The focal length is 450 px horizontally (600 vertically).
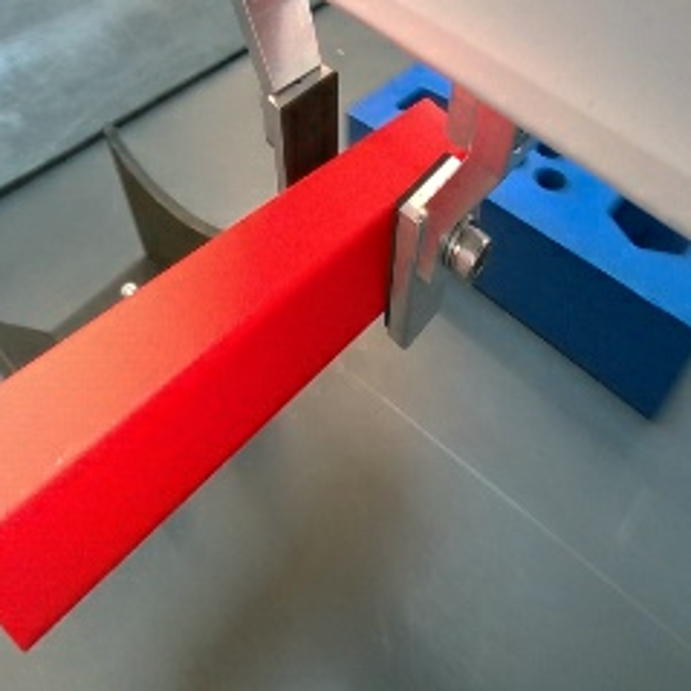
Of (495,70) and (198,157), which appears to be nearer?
(495,70)

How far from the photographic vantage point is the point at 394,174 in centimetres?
13.5

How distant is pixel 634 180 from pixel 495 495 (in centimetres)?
17.2

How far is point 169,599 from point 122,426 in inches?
5.17

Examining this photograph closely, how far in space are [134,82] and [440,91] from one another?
0.941 feet

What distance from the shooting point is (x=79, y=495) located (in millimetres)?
90

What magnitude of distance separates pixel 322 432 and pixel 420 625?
8.6 centimetres

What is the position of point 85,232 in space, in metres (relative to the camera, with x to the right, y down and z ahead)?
(-0.196, -0.064, 0.334)

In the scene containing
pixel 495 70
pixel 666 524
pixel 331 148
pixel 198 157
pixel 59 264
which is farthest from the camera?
pixel 198 157

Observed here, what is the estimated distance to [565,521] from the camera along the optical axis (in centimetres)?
21.0

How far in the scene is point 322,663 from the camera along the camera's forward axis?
0.182 meters

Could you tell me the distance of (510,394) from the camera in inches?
9.78

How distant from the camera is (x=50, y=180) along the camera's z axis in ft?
1.219

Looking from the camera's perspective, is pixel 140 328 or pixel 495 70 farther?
pixel 140 328

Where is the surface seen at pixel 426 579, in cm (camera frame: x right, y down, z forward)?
(3.6, 7.8, 19.8)

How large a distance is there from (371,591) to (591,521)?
0.346 ft

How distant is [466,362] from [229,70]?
0.357 metres

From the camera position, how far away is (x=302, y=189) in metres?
0.130

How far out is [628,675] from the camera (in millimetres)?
178

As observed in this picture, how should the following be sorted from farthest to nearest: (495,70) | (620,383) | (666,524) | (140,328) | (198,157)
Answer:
(198,157) > (620,383) > (666,524) > (140,328) > (495,70)

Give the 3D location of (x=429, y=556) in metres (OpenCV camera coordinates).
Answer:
(0.038, 0.072, 0.204)

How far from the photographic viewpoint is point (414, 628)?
0.617 feet

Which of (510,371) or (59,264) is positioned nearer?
(510,371)
